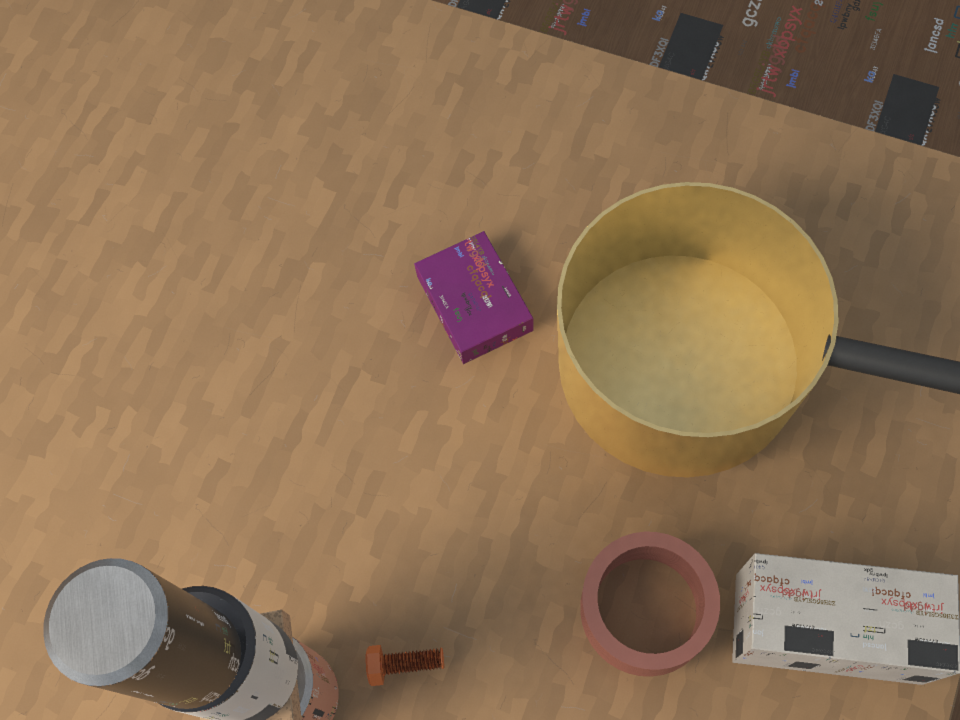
> What's farther from the viewpoint: the box located at (474, 297) or the can located at (140, 636)?
a) the can b) the box
b
> Depth reading at the surface at (238, 136)?
a) 2432 millimetres b) 1020 millimetres c) 660 millimetres d) 1575 millimetres
b
> how far is the box located at (474, 297) from the can located at (140, 636) in real life
a) 737 millimetres b) 336 millimetres c) 498 millimetres d) 1091 millimetres
c
> How far apart are the surface at (725, 239) and the bolt located at (399, 662) in real space, point to point?
a) 212 millimetres b) 415 millimetres c) 55 millimetres d) 108 millimetres
b
> Compute the depth of the bolt located at (399, 662) in camera coordinates.
a) 828 millimetres b) 1315 millimetres
a
